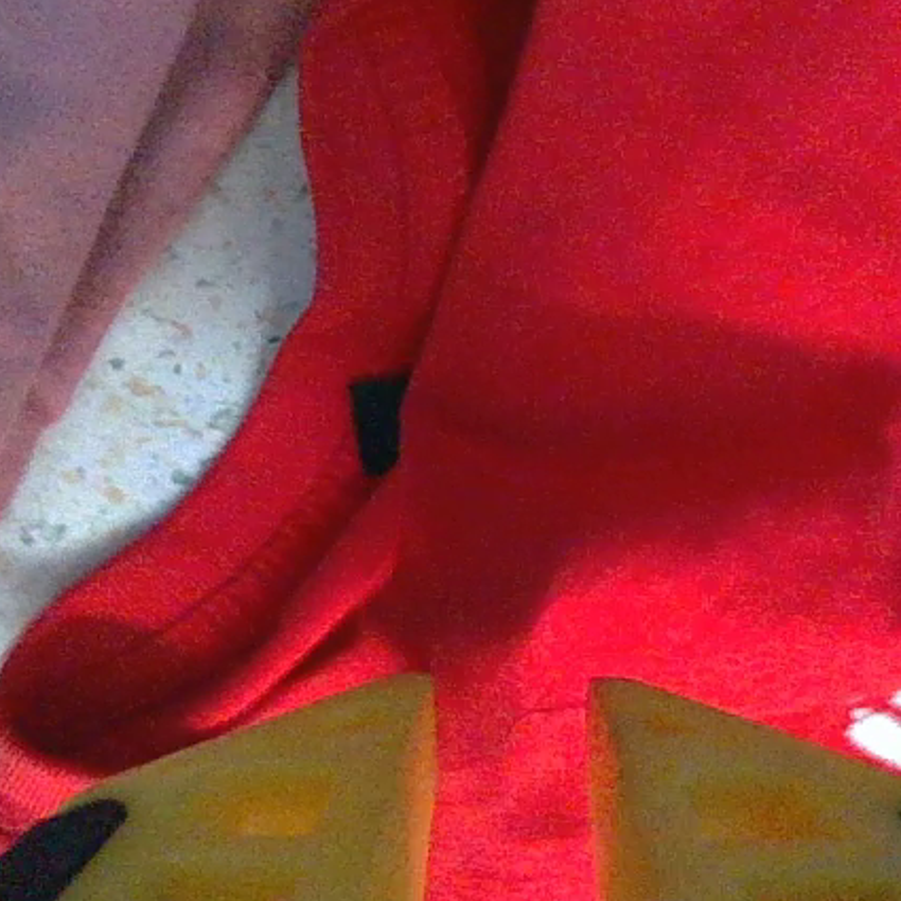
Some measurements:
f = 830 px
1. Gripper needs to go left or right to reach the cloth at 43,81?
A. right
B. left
B.
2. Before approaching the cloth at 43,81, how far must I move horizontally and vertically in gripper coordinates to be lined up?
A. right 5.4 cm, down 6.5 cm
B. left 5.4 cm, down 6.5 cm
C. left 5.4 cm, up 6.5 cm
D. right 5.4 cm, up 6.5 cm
C.
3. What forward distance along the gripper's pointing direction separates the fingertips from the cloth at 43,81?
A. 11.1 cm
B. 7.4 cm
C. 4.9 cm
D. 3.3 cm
D.
